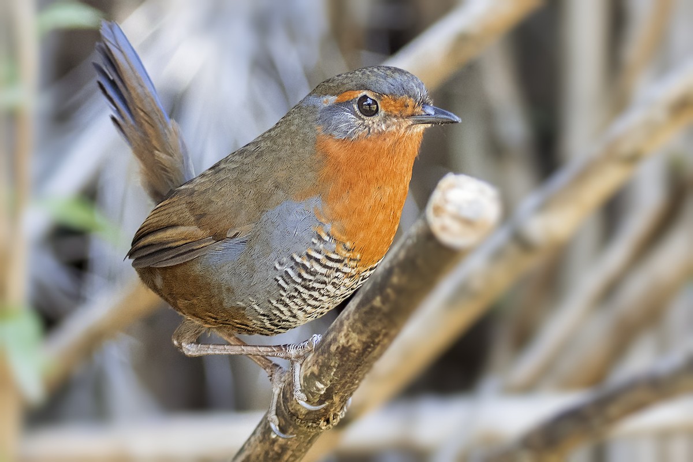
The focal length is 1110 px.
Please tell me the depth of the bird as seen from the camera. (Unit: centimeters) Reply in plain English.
The bird lies at roughly 34.9 centimeters from the camera.
